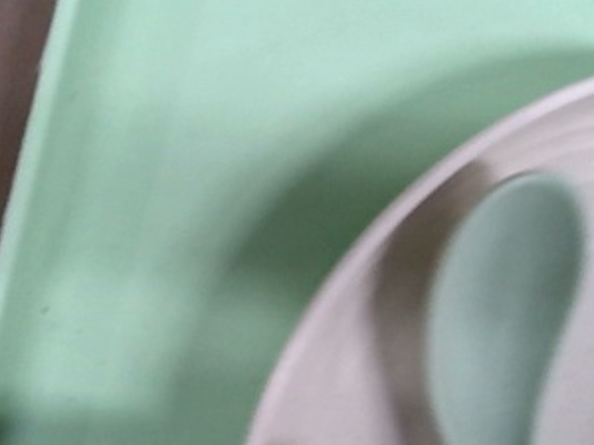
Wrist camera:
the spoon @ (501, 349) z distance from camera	6.0 inches
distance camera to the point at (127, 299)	5.7 inches
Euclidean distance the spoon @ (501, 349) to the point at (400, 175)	1.6 inches
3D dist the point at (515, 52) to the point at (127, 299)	3.7 inches
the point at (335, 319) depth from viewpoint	6.0 inches
